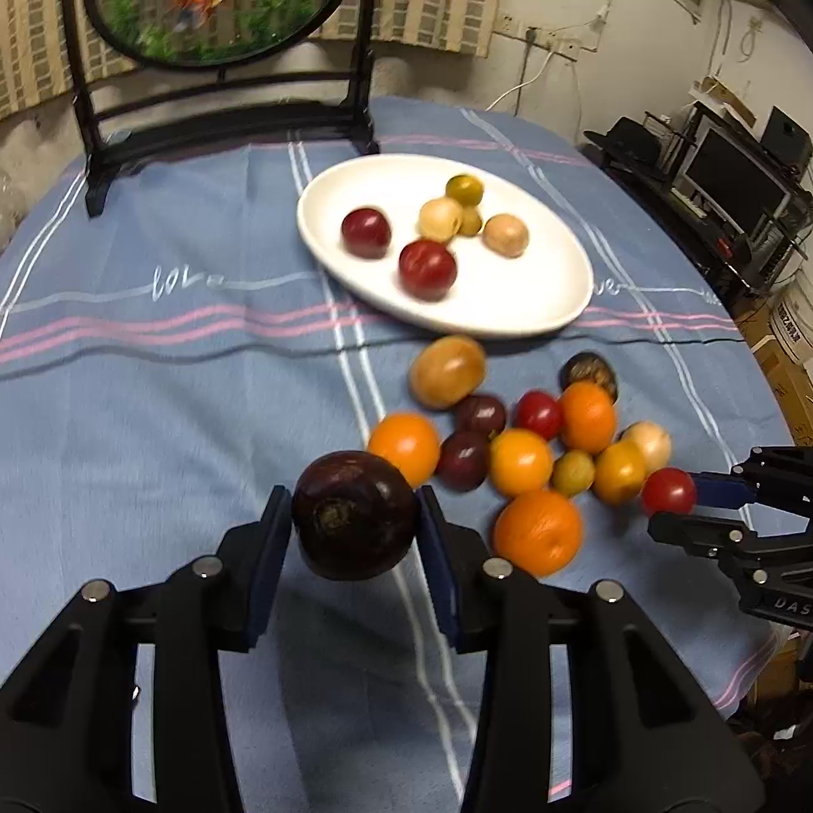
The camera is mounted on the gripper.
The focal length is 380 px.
- If this photo were placed immediately to the right of another photo, would the white plate seen at (530, 294) be closer to the join than to this photo's outer edge?
- No.
- Starting at the middle of the photo, does the path to the white plate seen at (530, 294) head away from or towards the left border?
- Away from.
